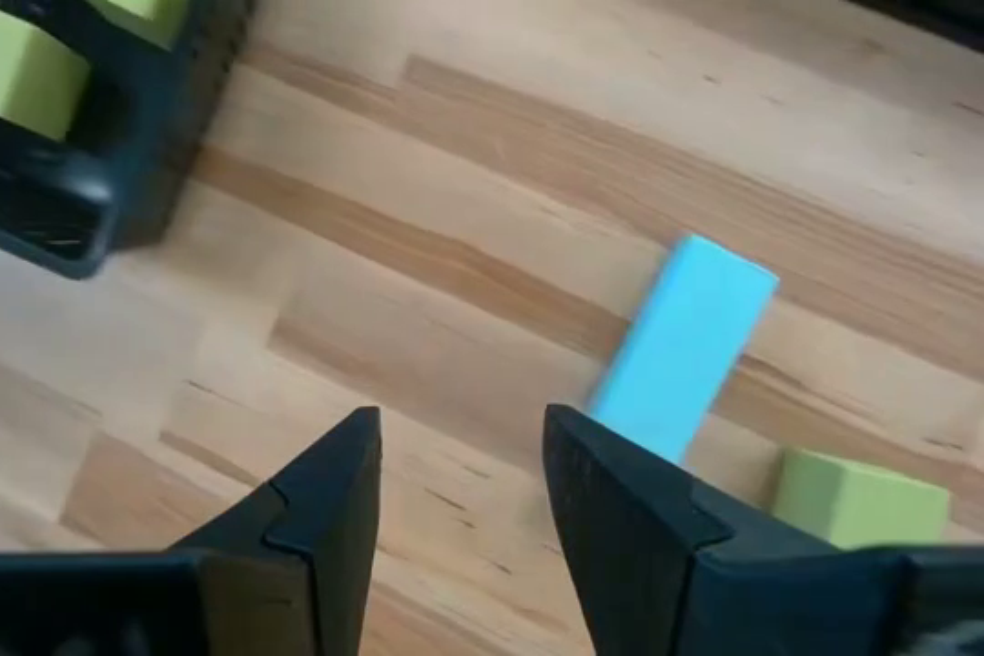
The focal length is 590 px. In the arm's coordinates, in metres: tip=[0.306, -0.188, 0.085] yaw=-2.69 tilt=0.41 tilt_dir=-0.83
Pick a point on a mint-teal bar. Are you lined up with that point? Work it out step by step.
Mint-teal bar: pixel (698, 317)
Where the gripper would land: (477, 392)
Offset right in the picture: about 0.069 m
Offset up in the picture: about 0.025 m
Picture right, in the arm's axes = (cos(yaw), sin(yaw)) = (cos(-2.69), sin(-2.69)) = (-0.900, -0.436)
Picture up, in the arm's axes = (-sin(yaw), cos(yaw)) = (0.436, -0.900)
Move = offset right * picture right + offset up * picture up = 0.069 * (-0.900, -0.436) + 0.025 * (0.436, -0.900) = (-0.051, -0.053) m
Goal = tip + move = (0.306, -0.188) + (-0.051, -0.053) = (0.255, -0.241) m
Length of the move = sqrt((-0.051)^2 + (-0.053)^2) = 0.074 m
Lined up (within 0.02 m)? 0.074 >= 0.02, so no
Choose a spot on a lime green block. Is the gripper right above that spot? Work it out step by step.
Lime green block: pixel (857, 503)
Where the gripper would land: (477, 392)
Offset right in the picture: about 0.107 m
Offset up in the picture: about -0.029 m
Picture right, in the arm's axes = (cos(yaw), sin(yaw)) = (cos(-2.69), sin(-2.69)) = (-0.900, -0.436)
Picture up, in the arm's axes = (-sin(yaw), cos(yaw)) = (0.436, -0.900)
Move = offset right * picture right + offset up * picture up = 0.107 * (-0.900, -0.436) + (-0.029) * (0.436, -0.900) = (-0.109, -0.021) m
Goal = tip + move = (0.306, -0.188) + (-0.109, -0.021) = (0.197, -0.209) m
Length of the move = sqrt((-0.109)^2 + (-0.021)^2) = 0.111 m
Lined up (within 0.02 m)? 0.111 >= 0.02, so no
